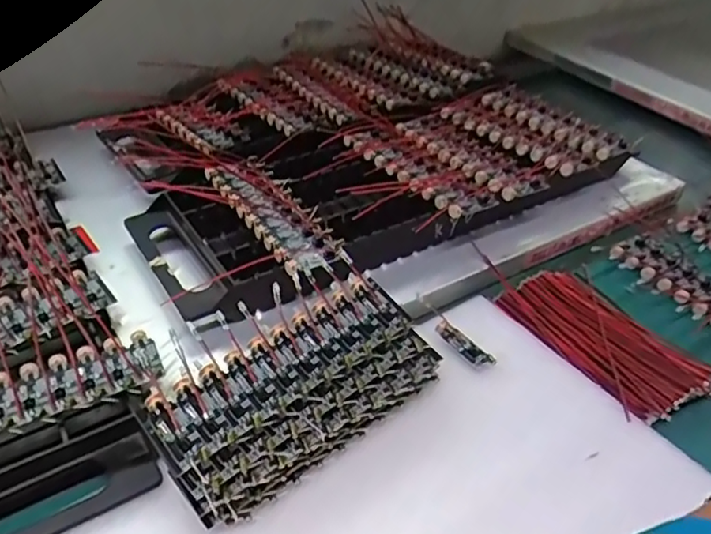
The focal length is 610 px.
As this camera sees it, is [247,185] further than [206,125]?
No

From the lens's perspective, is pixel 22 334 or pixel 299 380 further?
pixel 22 334

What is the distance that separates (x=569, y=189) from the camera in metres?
0.557

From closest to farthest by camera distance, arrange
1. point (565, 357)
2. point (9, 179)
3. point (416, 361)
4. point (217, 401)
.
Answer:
1. point (217, 401)
2. point (416, 361)
3. point (565, 357)
4. point (9, 179)

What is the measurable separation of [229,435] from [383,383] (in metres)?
0.094

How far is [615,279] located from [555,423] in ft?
0.576

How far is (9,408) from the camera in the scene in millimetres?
334

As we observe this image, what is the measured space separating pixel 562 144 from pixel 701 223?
143mm

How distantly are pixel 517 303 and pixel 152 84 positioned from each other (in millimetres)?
492

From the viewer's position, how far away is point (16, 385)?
0.349m

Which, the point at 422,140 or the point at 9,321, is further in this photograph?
the point at 422,140

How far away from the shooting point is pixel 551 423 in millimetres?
368

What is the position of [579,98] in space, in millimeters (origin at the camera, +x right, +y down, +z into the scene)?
(339, -256, 920)

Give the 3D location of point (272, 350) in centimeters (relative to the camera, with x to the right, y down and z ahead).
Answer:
(-4.8, 4.8, 35.0)

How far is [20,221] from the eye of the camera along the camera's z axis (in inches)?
18.86

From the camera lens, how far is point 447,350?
16.18 inches

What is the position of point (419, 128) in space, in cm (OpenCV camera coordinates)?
(6.2, -13.3, 58.3)

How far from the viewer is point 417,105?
62.1cm

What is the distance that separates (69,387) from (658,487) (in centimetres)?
33.7

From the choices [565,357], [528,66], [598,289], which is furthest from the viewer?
[528,66]

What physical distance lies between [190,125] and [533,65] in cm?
60.6

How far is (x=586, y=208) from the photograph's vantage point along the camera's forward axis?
22.69 inches

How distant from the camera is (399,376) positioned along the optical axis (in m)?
0.363
